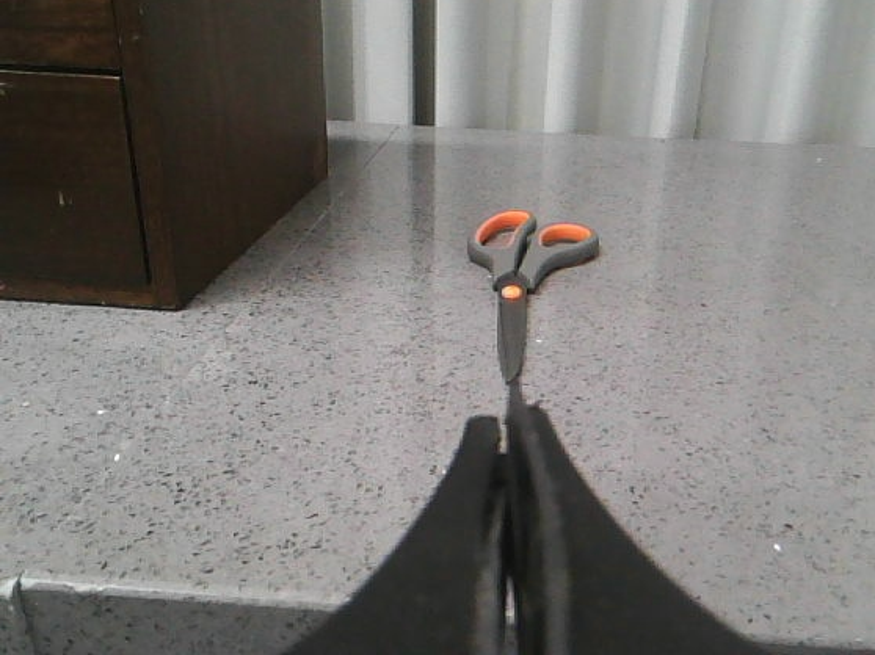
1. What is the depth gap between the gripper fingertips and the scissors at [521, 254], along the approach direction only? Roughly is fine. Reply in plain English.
The axial distance from the jaws to the scissors at [521, 254] is 33 centimetres.
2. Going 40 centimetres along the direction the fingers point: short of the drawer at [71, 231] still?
Nope.
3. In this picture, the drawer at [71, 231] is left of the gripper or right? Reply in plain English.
Aligning the TCP with the drawer at [71, 231] requires a shift to the left.
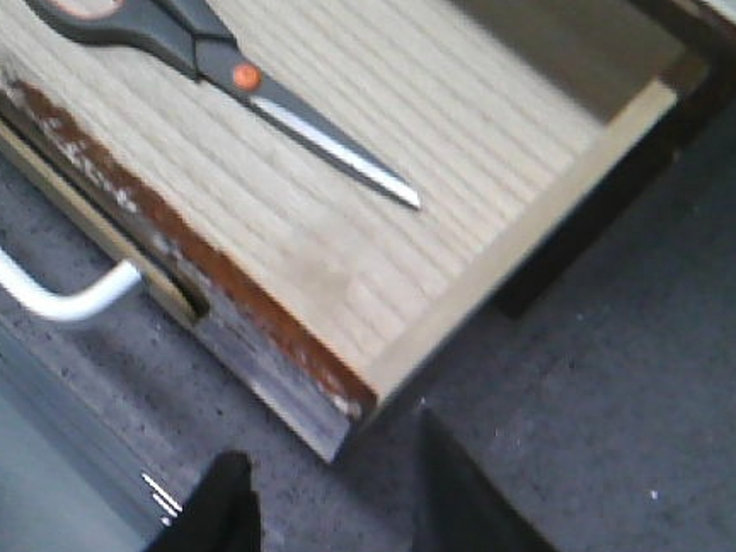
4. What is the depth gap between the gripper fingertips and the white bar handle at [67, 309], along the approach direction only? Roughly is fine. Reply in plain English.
The axial distance from the jaws to the white bar handle at [67, 309] is 12 centimetres.
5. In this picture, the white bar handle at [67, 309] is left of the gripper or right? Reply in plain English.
Aligning the TCP with the white bar handle at [67, 309] requires a shift to the left.
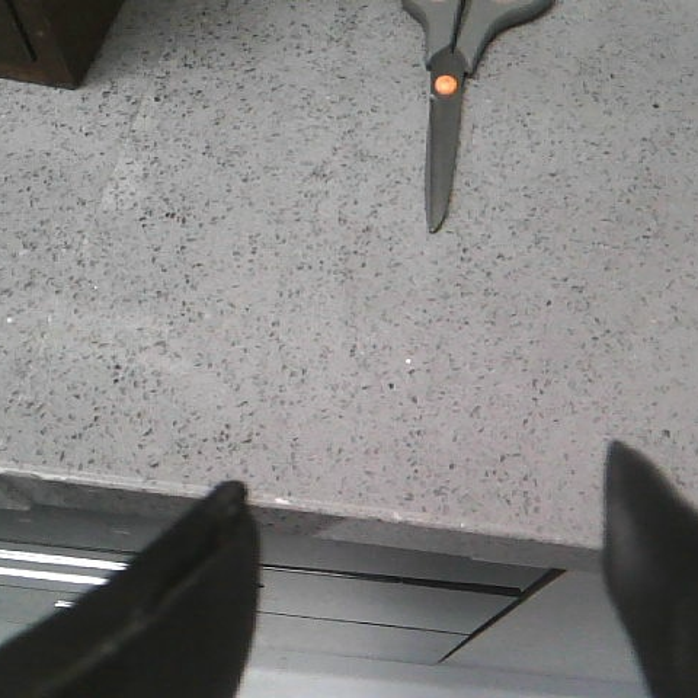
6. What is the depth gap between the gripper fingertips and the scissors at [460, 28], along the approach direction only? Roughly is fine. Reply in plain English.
The axial distance from the jaws to the scissors at [460, 28] is 29 centimetres.
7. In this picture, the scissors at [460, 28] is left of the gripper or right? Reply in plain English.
Aligning the TCP with the scissors at [460, 28] requires a shift to the right.
